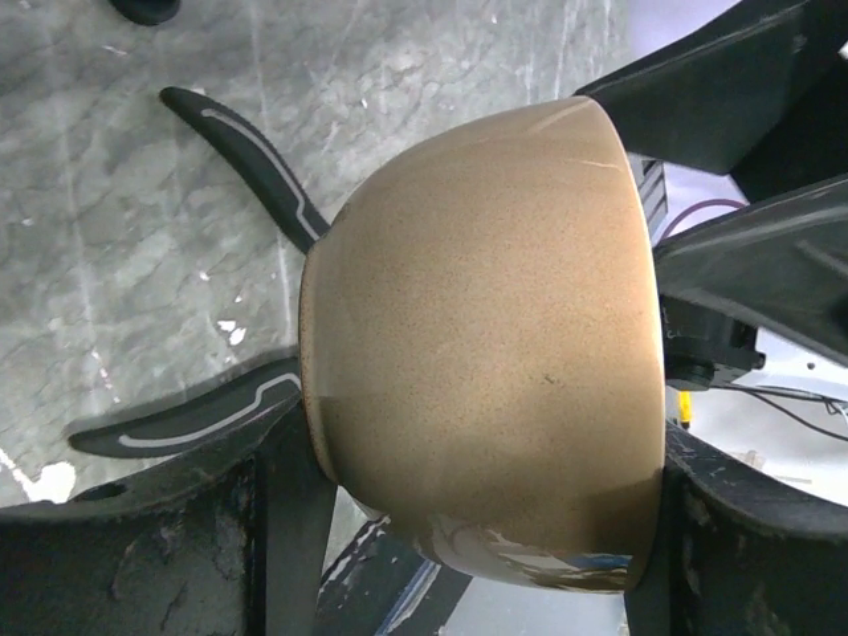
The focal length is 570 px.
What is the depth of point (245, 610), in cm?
8.5
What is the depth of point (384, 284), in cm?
9.9
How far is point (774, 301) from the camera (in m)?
0.149
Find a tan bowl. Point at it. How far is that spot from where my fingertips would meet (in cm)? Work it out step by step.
Where the fingertips would meet: pixel (475, 389), depth: about 14.9 cm
Tan bowl: pixel (482, 374), depth: about 9.3 cm
Forward = object depth - fingertip depth = 9.3 - 14.9 = -5.6 cm
Right of the fingertips: about 0.3 cm
Down from the fingertips: about -0.9 cm
Total distance = sqrt(forward^2 + right^2 + down^2) = sqrt((-5.6)^2 + 0.3^2 + (-0.9)^2) = 5.7 cm
